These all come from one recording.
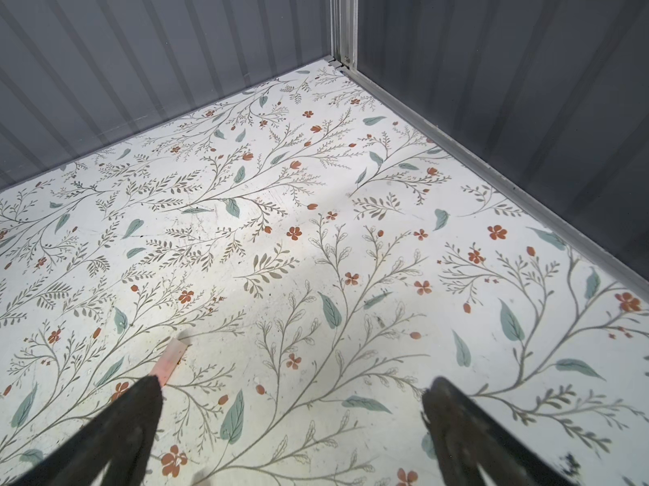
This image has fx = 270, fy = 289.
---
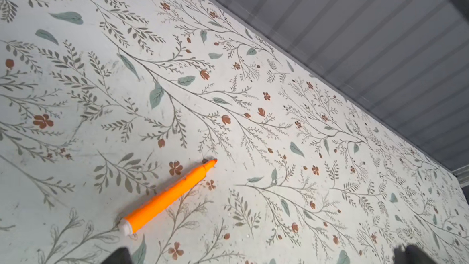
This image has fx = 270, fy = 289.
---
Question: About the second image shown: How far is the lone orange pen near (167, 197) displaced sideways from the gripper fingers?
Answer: Left: 9.4 centimetres

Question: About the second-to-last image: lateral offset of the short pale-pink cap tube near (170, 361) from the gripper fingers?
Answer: Left: 10.3 centimetres

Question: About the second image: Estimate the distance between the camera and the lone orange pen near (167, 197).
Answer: 26.7 centimetres

